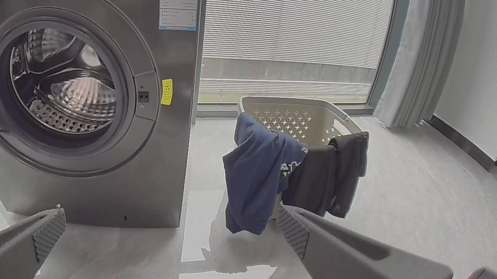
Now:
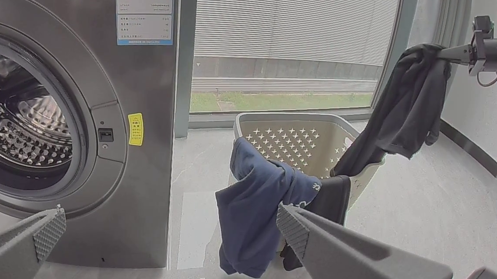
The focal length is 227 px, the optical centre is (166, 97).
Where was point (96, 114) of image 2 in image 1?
[137, 80]
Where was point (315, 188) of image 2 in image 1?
[304, 150]
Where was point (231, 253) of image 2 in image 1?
[236, 210]
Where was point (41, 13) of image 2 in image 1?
[104, 5]
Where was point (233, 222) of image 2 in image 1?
[237, 180]
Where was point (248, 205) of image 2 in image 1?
[249, 163]
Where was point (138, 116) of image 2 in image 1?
[169, 81]
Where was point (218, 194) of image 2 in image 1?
[225, 158]
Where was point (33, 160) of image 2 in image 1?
[72, 128]
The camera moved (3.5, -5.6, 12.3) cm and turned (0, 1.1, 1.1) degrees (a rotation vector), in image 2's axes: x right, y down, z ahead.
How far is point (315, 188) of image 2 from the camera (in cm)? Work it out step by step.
In image 1: (304, 150)
Lens distortion: too large to triangulate
Estimated depth ≈ 38.6 cm
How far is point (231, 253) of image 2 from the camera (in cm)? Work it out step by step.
In image 1: (236, 210)
Lens distortion: too large to triangulate
Estimated depth ≈ 44.5 cm
